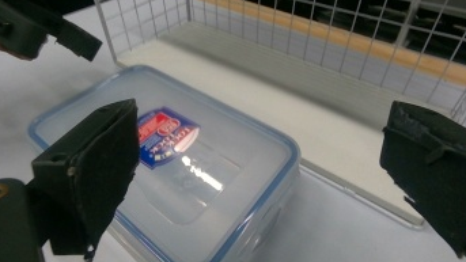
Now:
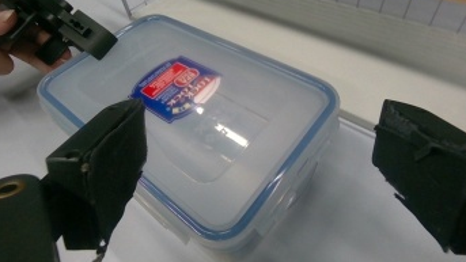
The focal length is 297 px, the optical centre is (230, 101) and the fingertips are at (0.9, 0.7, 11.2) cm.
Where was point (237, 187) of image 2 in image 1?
[210, 229]
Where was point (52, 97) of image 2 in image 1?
[40, 139]
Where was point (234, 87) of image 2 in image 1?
[212, 136]
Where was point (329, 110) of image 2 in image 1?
[292, 161]
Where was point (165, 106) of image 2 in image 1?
[148, 153]
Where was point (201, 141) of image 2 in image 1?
[180, 187]
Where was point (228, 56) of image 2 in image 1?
[206, 108]
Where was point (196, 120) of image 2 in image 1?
[176, 167]
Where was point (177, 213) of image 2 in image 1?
[155, 253]
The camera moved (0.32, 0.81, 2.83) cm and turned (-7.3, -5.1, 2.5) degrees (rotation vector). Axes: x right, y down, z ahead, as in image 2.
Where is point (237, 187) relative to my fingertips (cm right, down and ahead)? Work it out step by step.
In image 1: (210, 229)
Lens distortion: small
Corrected for the turn = (210, 229) rotated by (7.3, 5.1, -2.5) degrees = (241, 186)
Disparity in x = 241 − 237 = 4 px, too small to triangulate
Estimated depth ≈ 14.4 cm
Right of the camera = (x − centre x) × depth / focal length = (237 − 230) × 14.4 / 297 = 0.3 cm
Down from the camera = (y − centre y) × depth / focal length = (187 − 101) × 14.4 / 297 = 4.2 cm
Offset = (right, down, depth) − fingertips = (0.3, 4.2, 14.4) − (0.9, 0.7, 11.2) = (-0.6, 3.5, 3.2) cm
If I closed now, would that point be between the fingertips? no
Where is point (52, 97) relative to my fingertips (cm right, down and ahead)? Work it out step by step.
In image 1: (40, 139)
Lens distortion: small
Corrected for the turn = (40, 139) rotated by (7.3, 5.1, -2.5) degrees = (78, 107)
Disparity in x = 78 − 52 = 26 px
Pixels from centre = 78 − 230 = -152 px
Depth = (focal length × move right − pixels from centre × move ahead) / disparity = (297 × 0.32 − (-152) × 2.83) / 26 = (95.04 − (-430.16)) / 26 = 525.2 / 26 = 20.2 cm
Right of the camera = (x − centre x) × depth / focal length = (52 − 230) × 20.2 / 297 = -12.1 cm
Down from the camera = (y − centre y) × depth / focal length = (97 − 101) × 20.2 / 297 = -0.3 cm
Offset = (right, down, depth) − fingertips = (-12.1, -0.3, 20.2) − (0.9, 0.7, 11.2) = (-13.0, -1.0, 9.0) cm
If I closed now, would that point be between the fingertips? no
